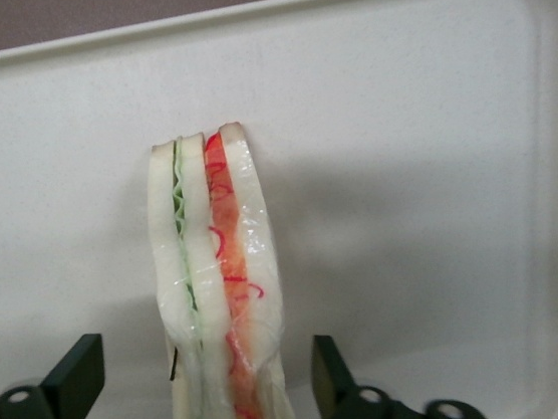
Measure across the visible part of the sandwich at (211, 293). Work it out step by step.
Real span ~ 4.6 cm
Edge pixels: (157, 299), (280, 286)
Apparent span = sqrt((280 - 157)**2 + (299 - 286)**2) = 124 px
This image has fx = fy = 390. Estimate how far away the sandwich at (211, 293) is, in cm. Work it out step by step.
Distance from the camera = focal length * real span / apparent span = 390 * 4.6 / 124 = 14.5 cm
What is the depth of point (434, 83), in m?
0.192
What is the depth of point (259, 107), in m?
0.193
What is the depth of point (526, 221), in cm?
21.0
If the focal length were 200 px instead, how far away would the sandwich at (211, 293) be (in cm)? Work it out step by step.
Distance from the camera = focal length * real span / apparent span = 200 * 4.6 / 124 = 7.4 cm
